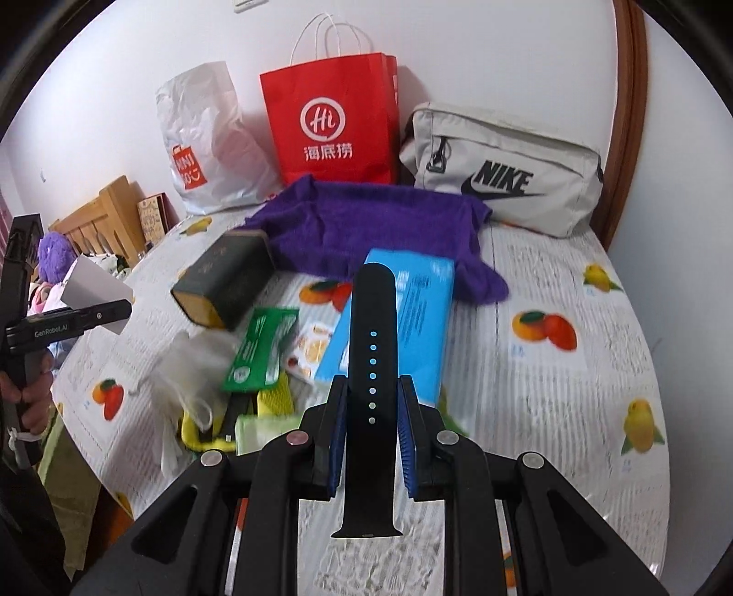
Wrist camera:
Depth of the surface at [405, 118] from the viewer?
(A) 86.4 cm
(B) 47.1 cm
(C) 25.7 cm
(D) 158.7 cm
(B)
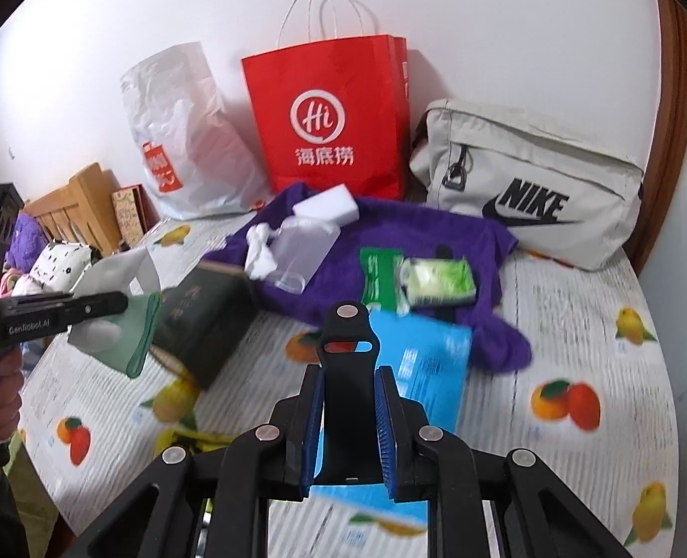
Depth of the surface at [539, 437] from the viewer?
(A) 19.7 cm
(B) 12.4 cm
(A)
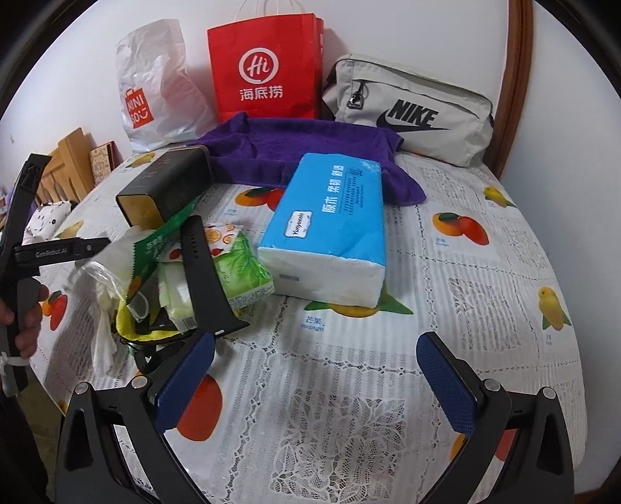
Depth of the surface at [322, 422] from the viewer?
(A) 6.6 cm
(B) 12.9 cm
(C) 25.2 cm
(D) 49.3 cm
(B)
